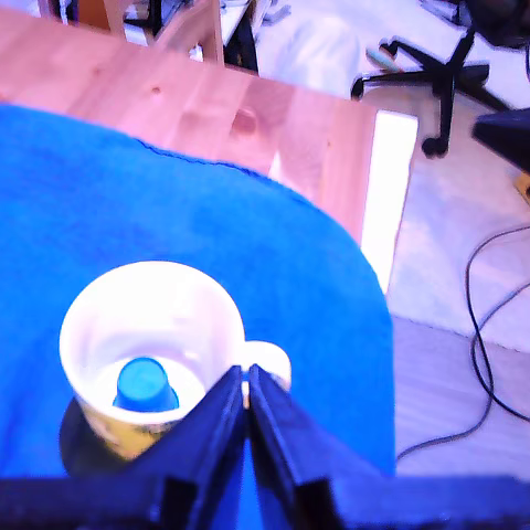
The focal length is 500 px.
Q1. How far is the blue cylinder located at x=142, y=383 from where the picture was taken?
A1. 23.7 cm.

